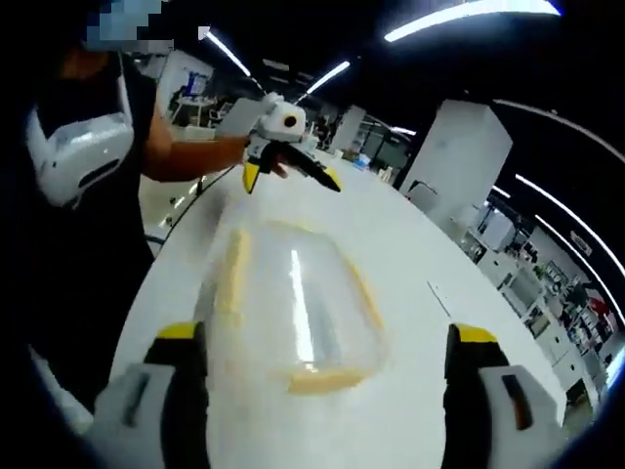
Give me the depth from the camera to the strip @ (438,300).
42.9 centimetres

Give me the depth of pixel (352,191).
96.1 centimetres

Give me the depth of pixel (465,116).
221.5 centimetres

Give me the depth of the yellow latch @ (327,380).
12.8 centimetres

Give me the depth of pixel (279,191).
59.8 centimetres

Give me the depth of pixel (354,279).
24.1 centimetres

